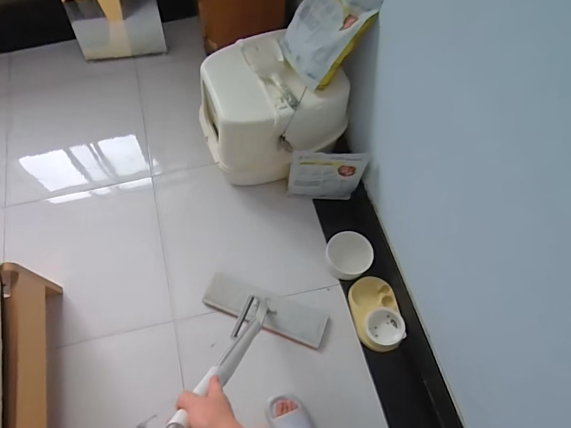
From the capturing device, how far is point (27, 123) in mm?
1626

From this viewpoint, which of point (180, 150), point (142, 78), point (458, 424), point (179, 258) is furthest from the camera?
point (180, 150)

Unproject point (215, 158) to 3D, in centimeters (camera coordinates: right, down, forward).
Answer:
(-27.1, -20.8, 142.2)

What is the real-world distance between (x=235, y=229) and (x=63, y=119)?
41.46 inches

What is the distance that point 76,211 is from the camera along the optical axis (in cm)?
157.0

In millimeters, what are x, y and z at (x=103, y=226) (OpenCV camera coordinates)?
(-789, 54, 1546)

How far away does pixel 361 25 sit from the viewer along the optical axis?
3.740 ft

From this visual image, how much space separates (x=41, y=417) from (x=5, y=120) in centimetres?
133.4

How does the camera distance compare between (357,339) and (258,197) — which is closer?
(357,339)

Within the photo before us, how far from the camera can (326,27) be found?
123.3 cm

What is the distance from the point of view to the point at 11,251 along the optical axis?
131.3cm

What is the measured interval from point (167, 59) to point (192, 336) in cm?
134.0

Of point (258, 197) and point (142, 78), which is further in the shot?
point (142, 78)

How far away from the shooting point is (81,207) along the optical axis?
1.580 meters

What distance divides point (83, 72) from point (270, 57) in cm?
99.4

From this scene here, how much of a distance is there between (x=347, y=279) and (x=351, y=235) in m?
0.161

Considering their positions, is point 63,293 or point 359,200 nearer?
point 63,293

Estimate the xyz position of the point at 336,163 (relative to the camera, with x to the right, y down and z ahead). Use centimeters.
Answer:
(17.0, -17.2, 134.4)

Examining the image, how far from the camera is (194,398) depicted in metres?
0.424

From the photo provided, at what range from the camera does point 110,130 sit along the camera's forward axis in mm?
1873

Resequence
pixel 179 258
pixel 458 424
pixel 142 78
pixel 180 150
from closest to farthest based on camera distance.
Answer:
pixel 458 424 → pixel 179 258 → pixel 142 78 → pixel 180 150

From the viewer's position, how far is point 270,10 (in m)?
1.679

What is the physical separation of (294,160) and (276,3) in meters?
0.798
